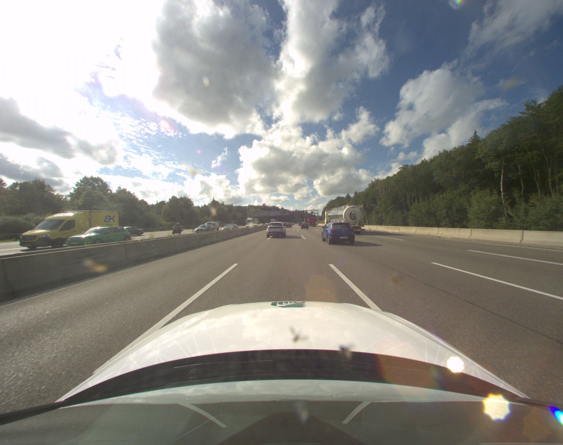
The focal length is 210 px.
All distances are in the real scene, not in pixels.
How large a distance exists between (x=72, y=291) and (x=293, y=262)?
6.14 m

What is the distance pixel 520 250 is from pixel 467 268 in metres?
6.78

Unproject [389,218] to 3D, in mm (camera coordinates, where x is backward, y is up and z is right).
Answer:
(-61031, 896, 30169)

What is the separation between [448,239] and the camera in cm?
1657

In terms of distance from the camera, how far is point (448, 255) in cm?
919

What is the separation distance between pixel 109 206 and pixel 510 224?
68867mm

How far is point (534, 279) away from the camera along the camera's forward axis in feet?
17.5

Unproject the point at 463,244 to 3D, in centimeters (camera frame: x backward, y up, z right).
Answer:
(-1275, -142, 1078)

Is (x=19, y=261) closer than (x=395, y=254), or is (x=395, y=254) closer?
(x=19, y=261)

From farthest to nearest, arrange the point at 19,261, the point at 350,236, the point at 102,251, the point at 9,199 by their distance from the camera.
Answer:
1. the point at 9,199
2. the point at 350,236
3. the point at 102,251
4. the point at 19,261

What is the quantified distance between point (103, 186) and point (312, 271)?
235ft

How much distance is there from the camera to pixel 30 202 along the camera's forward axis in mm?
50567

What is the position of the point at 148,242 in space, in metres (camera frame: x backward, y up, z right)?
(-9.71, -0.95, -6.34)

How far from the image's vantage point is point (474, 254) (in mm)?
9188

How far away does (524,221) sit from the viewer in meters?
26.9

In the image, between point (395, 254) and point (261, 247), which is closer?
point (395, 254)

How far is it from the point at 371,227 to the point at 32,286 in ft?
123

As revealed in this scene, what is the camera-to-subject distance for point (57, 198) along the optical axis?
5267 centimetres

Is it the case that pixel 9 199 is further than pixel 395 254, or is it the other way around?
pixel 9 199

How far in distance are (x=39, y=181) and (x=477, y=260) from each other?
79567mm

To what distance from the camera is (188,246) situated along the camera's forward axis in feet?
43.3

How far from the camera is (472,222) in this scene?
34525mm

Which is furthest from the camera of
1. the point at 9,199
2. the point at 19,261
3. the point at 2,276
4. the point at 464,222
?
the point at 9,199
